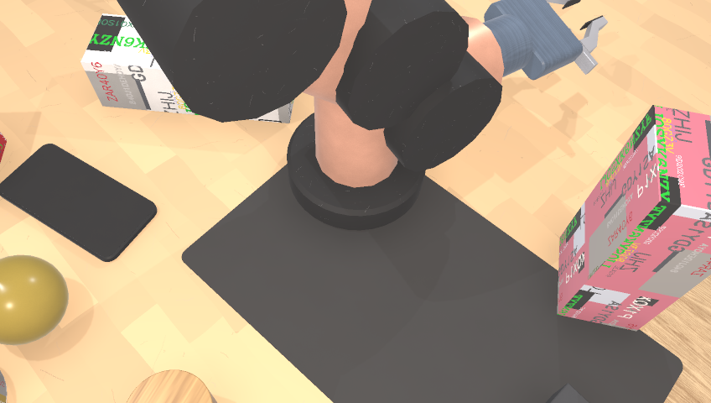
As far as I can tell, the box at x=641, y=226 is 39.0 cm from the camera.
Taking depth into account, the phone at x=78, y=201 and the box at x=641, y=226 are 48.2 cm apart.
The estimated distance from pixel x=505, y=278 to pixel x=91, y=68 is 44.7 cm.
Pixel x=117, y=73 and pixel x=7, y=193 are 15.4 cm apart.
Pixel x=525, y=19 and pixel x=271, y=303 sit about 35.8 cm from each other.
From the camera's viewpoint, the farther of pixel x=515, y=374 and pixel x=117, y=73 is pixel x=117, y=73.
